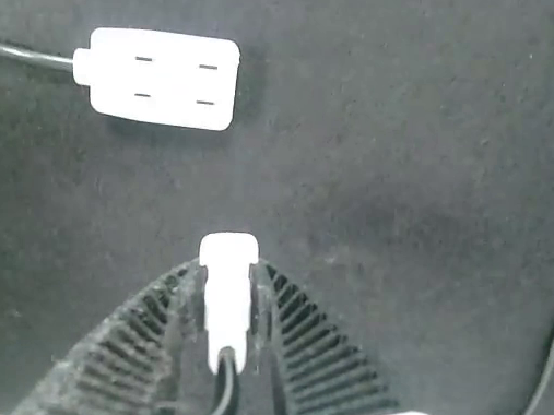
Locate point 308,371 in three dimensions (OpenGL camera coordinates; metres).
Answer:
(0.006, -0.030, -0.091)

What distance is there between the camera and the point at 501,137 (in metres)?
0.20

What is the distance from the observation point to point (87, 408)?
80 mm

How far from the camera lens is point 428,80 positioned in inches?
7.37

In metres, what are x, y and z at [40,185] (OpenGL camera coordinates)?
(-0.095, 0.009, -0.196)

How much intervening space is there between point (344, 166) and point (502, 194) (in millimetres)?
64

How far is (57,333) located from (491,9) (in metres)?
0.22

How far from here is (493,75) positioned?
18.7cm

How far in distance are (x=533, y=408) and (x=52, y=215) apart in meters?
0.23

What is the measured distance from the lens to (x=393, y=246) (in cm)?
20.8

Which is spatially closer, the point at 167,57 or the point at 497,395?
the point at 167,57

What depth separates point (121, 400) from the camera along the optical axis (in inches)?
3.24

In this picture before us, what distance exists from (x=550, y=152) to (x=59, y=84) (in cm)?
18.9

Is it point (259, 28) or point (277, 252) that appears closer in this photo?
point (259, 28)

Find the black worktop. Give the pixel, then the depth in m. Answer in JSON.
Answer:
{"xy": [436, 152], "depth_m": 0.196}

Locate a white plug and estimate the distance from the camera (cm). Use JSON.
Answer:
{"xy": [227, 316], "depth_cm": 12.2}

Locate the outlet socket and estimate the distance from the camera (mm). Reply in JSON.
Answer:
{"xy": [158, 78], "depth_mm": 172}

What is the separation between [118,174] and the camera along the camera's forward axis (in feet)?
0.64

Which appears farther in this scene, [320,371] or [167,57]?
[167,57]

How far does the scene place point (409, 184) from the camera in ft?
0.66
